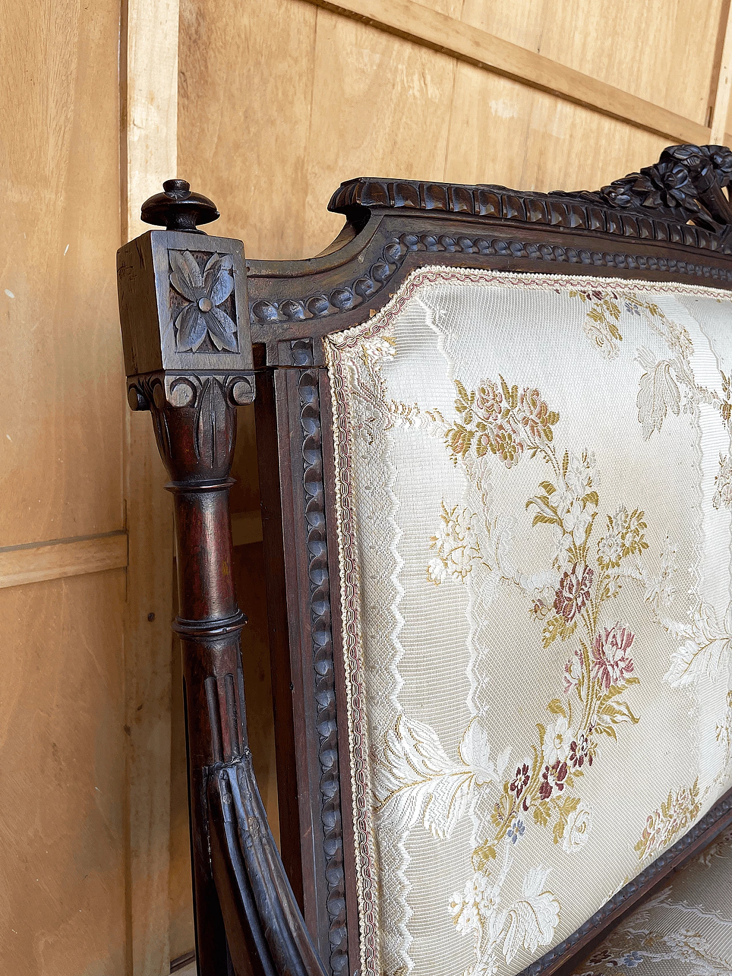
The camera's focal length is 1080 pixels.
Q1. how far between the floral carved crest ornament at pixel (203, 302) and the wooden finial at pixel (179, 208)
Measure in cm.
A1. 5.4 centimeters

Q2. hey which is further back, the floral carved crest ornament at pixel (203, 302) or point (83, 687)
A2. point (83, 687)

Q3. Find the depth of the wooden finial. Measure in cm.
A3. 58.7 centimeters

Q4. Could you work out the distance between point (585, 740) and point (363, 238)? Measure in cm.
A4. 37.8 centimeters

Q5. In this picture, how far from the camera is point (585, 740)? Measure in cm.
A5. 75.6 centimeters

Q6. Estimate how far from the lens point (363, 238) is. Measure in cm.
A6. 67.4 centimeters

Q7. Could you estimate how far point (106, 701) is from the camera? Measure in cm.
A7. 83.3 centimeters

